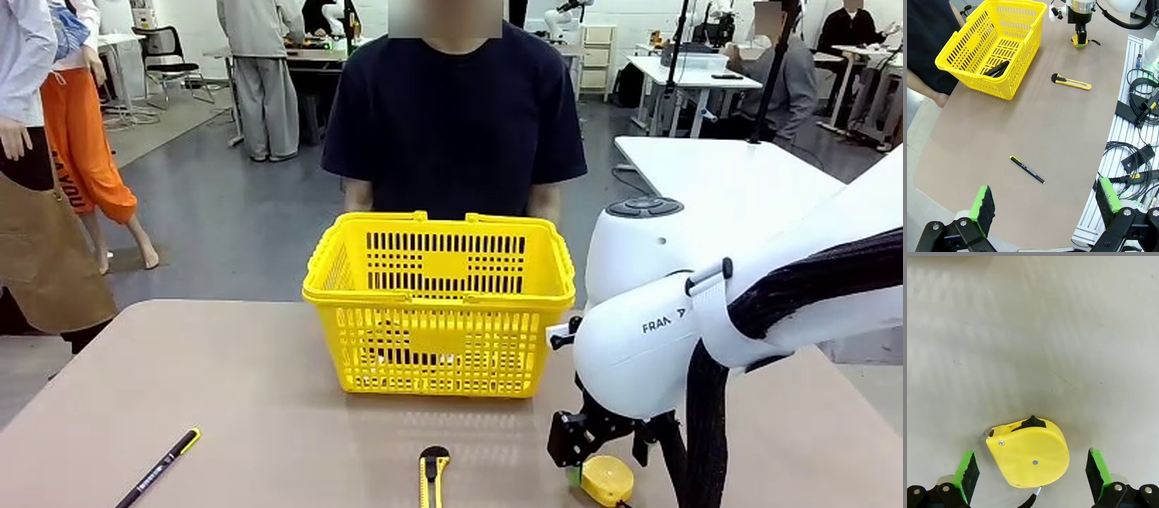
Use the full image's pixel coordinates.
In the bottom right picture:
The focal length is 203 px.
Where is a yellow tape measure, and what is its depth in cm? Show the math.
Location: (1029, 455)
Opposite edges: (996, 463), (1065, 440)
Apparent span = sqrt((1065 - 996)^2 + (463 - 440)^2) = 73 px
True span ≈ 5.6 cm
Distance = focal length * true span / apparent span = 203 * 5.6 / 73 = 15.6 cm
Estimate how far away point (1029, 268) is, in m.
0.122
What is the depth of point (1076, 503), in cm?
19.9
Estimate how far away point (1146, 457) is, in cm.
18.1
